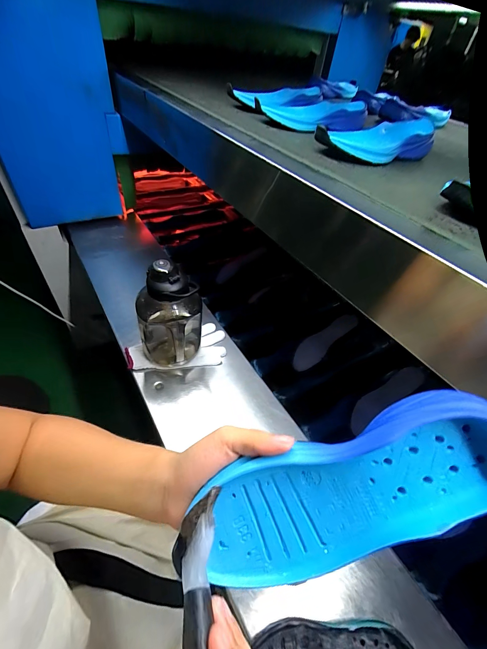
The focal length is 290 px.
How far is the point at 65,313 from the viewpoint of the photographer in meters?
1.236

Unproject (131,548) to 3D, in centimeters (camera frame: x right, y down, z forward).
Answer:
(-14.9, 29.8, 38.6)

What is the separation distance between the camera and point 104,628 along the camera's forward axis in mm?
288

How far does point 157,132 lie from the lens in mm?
646

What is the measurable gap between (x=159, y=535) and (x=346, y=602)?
281 millimetres

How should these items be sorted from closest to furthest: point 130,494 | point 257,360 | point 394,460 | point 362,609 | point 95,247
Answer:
point 394,460
point 130,494
point 362,609
point 257,360
point 95,247

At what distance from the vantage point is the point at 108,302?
2.526 feet

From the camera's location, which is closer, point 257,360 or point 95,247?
point 257,360

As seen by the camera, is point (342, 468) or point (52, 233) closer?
point (342, 468)

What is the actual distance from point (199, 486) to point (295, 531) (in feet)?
0.253

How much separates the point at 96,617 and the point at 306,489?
10.64 inches

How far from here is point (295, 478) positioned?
8.28 inches

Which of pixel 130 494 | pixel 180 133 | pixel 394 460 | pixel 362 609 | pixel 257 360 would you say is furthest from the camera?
pixel 257 360

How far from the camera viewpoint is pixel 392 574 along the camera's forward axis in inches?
16.91

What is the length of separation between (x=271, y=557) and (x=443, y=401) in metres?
0.163

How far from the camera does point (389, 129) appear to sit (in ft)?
1.653

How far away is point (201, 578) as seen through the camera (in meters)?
0.170

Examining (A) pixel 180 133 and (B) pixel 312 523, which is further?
(A) pixel 180 133

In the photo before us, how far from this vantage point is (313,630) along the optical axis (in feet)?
1.194

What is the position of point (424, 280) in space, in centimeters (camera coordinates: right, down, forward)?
(38.7, -9.4, 61.9)

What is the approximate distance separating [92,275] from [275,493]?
0.807m

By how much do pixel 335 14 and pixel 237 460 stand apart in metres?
1.533

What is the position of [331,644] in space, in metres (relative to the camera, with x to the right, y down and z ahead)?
(0.108, 0.394, 0.357)
